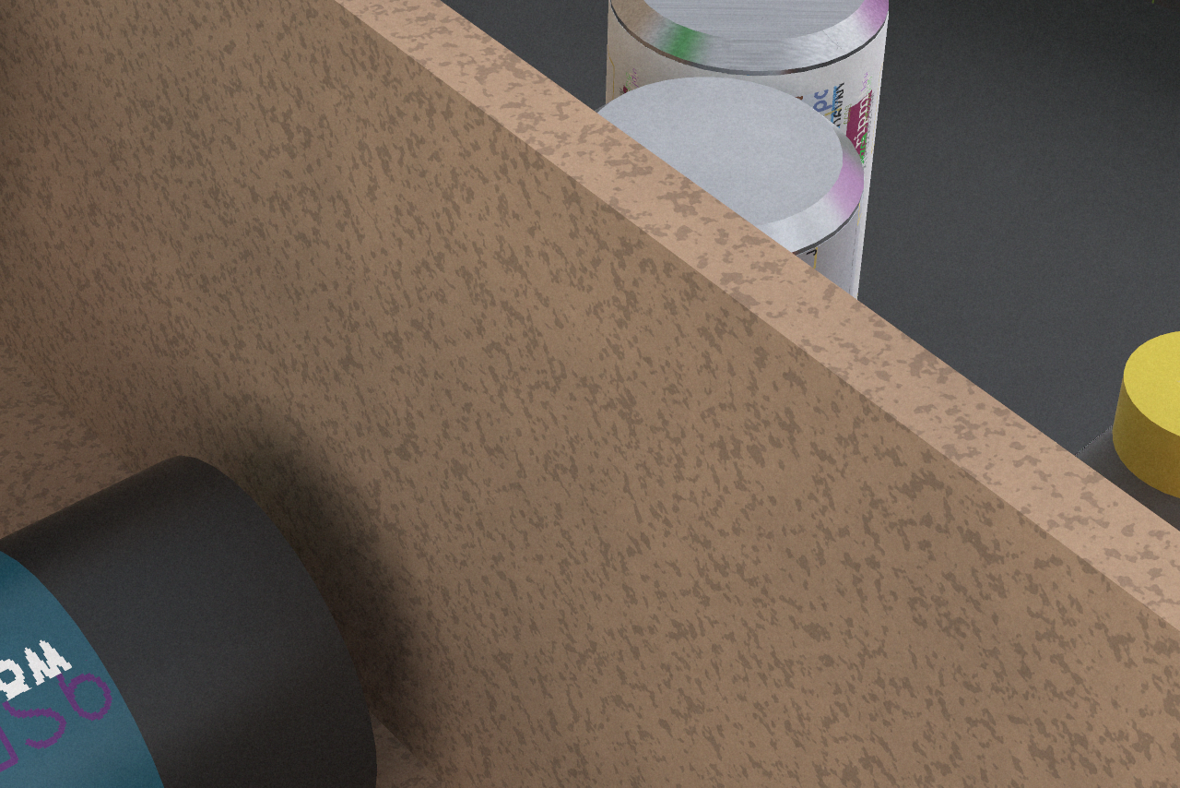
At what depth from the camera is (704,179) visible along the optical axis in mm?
450

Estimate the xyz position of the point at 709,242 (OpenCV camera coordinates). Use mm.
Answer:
(17, -22, 379)

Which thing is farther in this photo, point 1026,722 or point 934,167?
point 934,167

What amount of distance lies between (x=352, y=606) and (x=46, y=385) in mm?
125

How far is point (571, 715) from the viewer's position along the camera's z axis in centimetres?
46.2

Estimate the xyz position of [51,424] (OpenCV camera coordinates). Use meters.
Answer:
(-0.121, 0.007, 0.598)

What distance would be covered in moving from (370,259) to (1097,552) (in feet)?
0.534

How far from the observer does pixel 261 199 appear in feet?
1.564

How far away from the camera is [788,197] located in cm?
44.7

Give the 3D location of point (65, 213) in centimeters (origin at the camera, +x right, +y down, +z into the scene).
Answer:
(-11.0, -3.8, 55.5)

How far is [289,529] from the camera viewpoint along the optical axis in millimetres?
529

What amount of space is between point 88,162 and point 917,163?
0.789 feet

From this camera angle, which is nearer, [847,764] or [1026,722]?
[1026,722]

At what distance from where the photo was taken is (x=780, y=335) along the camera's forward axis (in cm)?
36.4

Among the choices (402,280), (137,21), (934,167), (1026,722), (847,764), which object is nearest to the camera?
(1026,722)

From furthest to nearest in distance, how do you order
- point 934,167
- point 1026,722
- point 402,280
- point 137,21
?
point 934,167 > point 137,21 > point 402,280 > point 1026,722

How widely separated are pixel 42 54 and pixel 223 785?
162 mm

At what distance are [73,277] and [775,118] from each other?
17.7cm

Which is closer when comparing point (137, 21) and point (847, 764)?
point (847, 764)

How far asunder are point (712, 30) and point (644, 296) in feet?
0.367

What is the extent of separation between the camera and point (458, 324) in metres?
0.437

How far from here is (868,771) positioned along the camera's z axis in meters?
0.392

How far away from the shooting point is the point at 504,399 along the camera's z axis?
435mm
